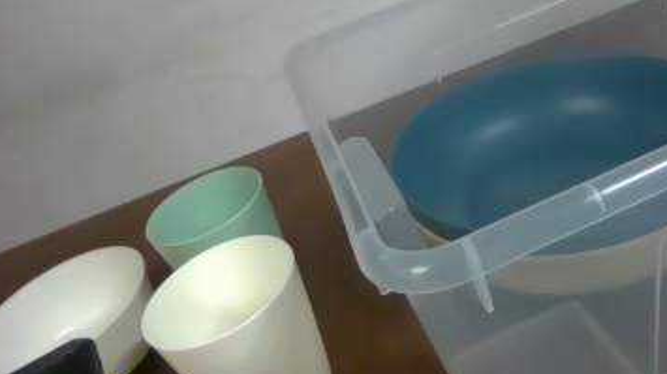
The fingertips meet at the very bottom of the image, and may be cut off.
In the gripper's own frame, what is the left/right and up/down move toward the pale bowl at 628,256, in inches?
3 to the right, 2 down
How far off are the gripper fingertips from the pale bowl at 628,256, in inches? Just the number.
6
